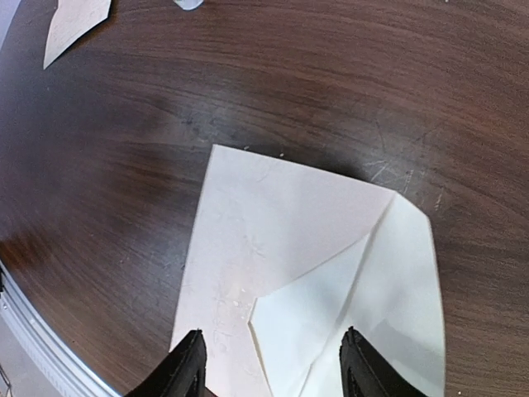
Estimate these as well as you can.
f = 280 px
> is the gripper right of the envelope at <303, 252>
No
> How far forward of the tool tip is the envelope at <303, 252>, along the tool axis?
64 mm
